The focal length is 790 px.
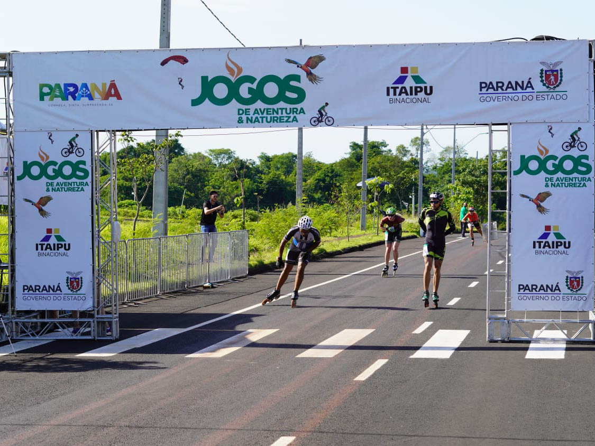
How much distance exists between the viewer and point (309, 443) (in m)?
6.92

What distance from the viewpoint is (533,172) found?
39.6 feet

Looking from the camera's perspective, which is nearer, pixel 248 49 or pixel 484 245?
pixel 248 49

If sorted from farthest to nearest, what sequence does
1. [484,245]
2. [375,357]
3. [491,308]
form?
[484,245], [491,308], [375,357]

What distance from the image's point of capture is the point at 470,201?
5851 centimetres

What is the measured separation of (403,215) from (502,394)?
59.8 metres

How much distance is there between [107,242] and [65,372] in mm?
3920

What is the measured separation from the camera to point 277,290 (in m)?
15.7

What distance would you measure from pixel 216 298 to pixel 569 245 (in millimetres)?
8897

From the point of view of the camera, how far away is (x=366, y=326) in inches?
544

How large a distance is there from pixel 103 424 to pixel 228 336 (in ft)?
18.1

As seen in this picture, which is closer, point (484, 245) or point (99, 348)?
point (99, 348)

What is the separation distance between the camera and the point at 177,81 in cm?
1281

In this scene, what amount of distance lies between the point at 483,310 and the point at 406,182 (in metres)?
63.0

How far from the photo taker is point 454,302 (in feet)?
56.5

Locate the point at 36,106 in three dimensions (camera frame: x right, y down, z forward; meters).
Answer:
(-4.32, -1.93, 13.14)

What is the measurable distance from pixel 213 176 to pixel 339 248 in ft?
149

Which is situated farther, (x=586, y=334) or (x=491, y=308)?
(x=491, y=308)

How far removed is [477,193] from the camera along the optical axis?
229 feet

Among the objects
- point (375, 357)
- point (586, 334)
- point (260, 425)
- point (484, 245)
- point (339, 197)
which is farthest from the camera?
point (339, 197)

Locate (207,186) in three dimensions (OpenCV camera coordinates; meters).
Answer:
(-8.43, -3.39, 74.29)

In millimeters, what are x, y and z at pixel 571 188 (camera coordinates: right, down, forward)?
(4166, -518, 12005)

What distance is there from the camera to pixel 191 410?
26.7ft
